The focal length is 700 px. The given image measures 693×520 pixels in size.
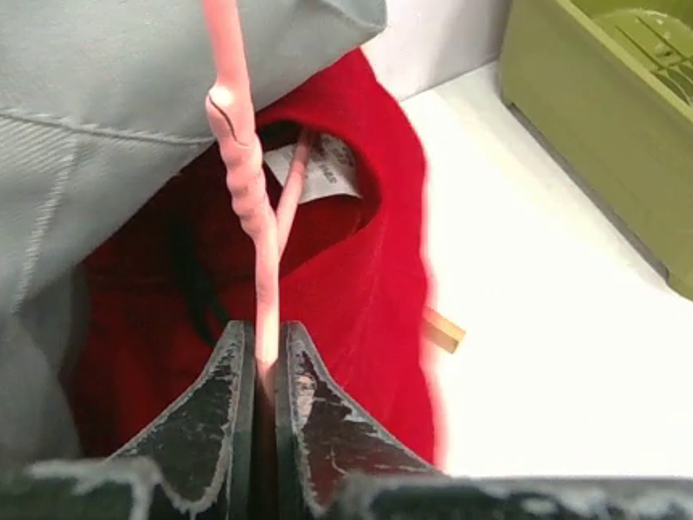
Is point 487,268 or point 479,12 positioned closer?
point 487,268

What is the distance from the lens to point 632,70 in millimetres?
539

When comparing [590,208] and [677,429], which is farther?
[590,208]

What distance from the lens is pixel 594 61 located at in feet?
1.900

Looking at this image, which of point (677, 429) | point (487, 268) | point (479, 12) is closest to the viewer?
point (677, 429)

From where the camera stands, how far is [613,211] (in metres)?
0.652

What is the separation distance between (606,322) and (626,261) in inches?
2.74

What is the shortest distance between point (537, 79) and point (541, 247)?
15.8cm

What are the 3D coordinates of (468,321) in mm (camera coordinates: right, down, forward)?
(101, 51, 598)

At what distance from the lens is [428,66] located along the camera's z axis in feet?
2.384

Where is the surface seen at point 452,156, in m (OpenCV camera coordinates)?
(0.103, -0.102, 0.702)

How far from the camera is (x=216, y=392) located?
0.099m

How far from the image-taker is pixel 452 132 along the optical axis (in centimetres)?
71.9

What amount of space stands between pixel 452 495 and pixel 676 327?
0.634 meters

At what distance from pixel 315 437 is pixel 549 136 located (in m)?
0.654

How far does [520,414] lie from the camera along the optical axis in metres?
0.554

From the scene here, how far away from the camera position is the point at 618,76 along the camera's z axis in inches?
22.04

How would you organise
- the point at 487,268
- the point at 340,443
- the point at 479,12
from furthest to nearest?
the point at 479,12
the point at 487,268
the point at 340,443

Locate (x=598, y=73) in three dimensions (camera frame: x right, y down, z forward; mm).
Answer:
(202, -151, 579)

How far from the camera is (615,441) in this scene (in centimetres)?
54.7

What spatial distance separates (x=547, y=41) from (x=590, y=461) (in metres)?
0.352

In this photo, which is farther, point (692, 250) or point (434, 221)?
point (434, 221)

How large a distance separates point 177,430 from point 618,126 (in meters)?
0.574
